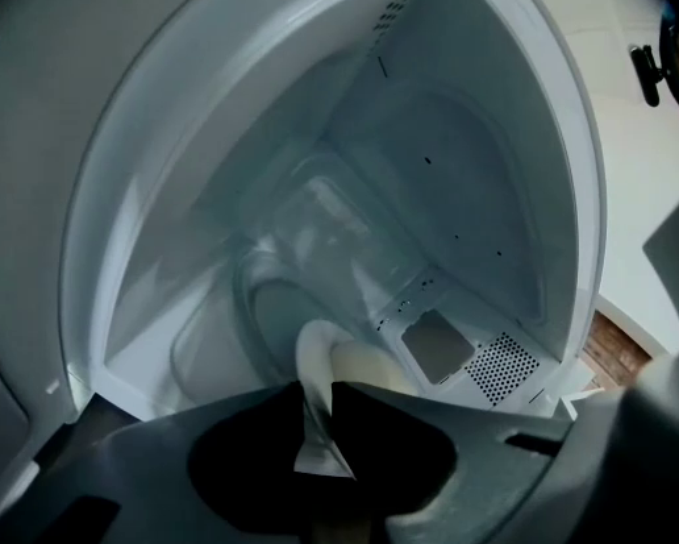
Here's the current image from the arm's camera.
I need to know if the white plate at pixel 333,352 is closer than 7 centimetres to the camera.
nope
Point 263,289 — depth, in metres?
0.193
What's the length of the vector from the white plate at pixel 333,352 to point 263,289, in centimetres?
10.4
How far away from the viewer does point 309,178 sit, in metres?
0.267
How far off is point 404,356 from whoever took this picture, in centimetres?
27.9
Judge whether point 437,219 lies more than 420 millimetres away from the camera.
nope
